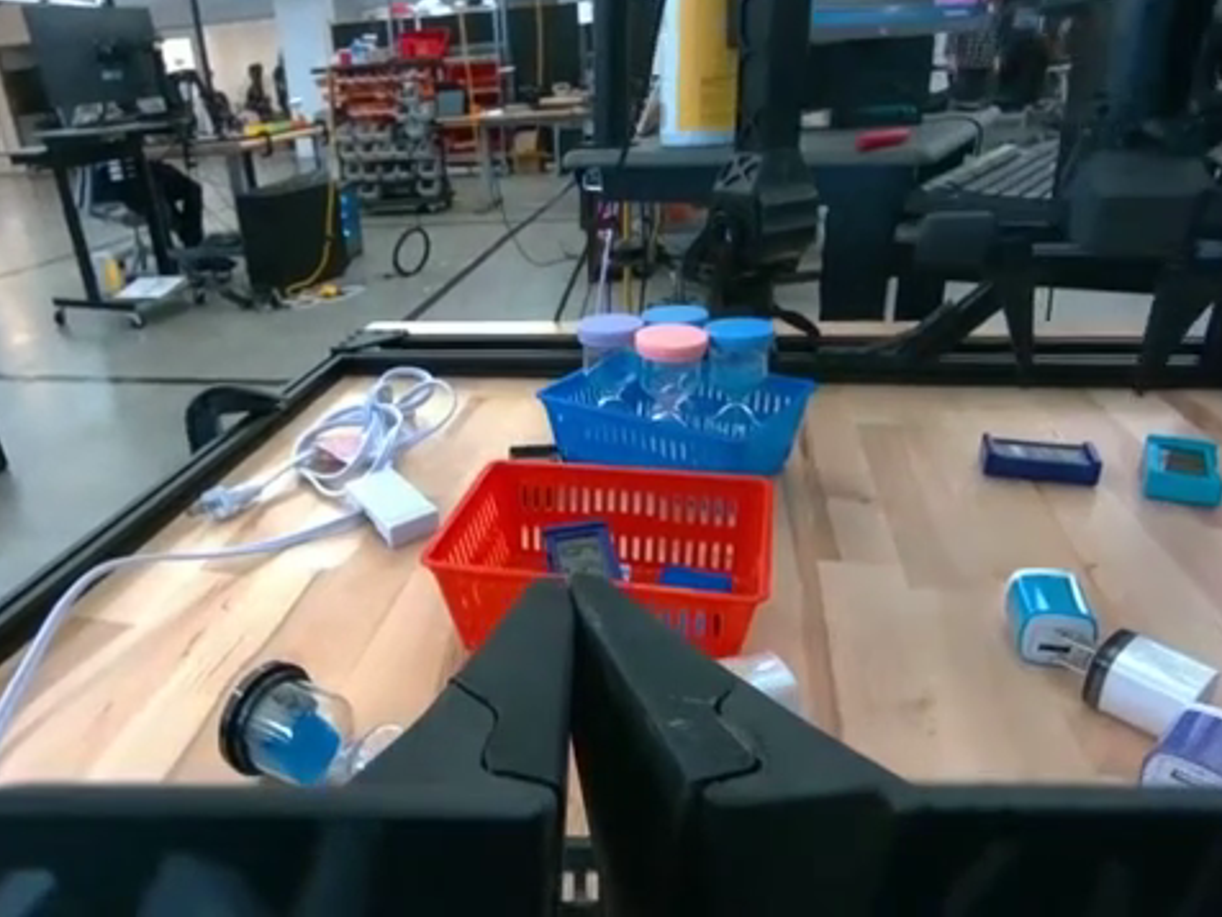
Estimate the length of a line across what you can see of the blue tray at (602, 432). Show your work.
Real size ≈ 15.9 cm
Opposite edges: (550, 422), (799, 425)
Size in the image = √((799 − 550)² + (425 − 422)²) = 249 px
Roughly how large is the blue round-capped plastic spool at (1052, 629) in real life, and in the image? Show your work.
Real size ≈ 4.4 cm
Opposite edges: (1052, 568), (1052, 663)
Size in the image = 663 − 568 = 95 px
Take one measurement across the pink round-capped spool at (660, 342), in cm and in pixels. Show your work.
Real size ≈ 4.3 cm
Opposite edges: (635, 342), (707, 342)
Size in the image = 707 − 635 = 72 px
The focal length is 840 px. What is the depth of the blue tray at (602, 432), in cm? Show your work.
Distance from the camera = focal length × real size ÷ size in the image = 840 × 15.9 ÷ 249 = 53.6 cm
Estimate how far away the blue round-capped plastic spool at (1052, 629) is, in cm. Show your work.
Distance from the camera = focal length × real size ÷ size in the image = 840 × 4.4 ÷ 95 = 38.9 cm
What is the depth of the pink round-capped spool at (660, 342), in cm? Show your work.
Distance from the camera = focal length × real size ÷ size in the image = 840 × 4.3 ÷ 72 = 50.2 cm
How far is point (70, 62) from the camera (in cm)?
364.2
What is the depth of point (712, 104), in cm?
105.2
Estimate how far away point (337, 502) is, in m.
0.561
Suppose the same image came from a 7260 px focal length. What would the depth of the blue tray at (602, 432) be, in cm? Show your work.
Distance from the camera = focal length × real size ÷ size in the image = 7260 × 15.9 ÷ 249 = 463.6 cm
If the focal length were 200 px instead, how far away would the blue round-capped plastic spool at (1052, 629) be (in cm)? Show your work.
Distance from the camera = focal length × real size ÷ size in the image = 200 × 4.4 ÷ 95 = 9.3 cm
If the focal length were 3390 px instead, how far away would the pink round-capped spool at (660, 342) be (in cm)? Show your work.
Distance from the camera = focal length × real size ÷ size in the image = 3390 × 4.3 ÷ 72 = 202.5 cm
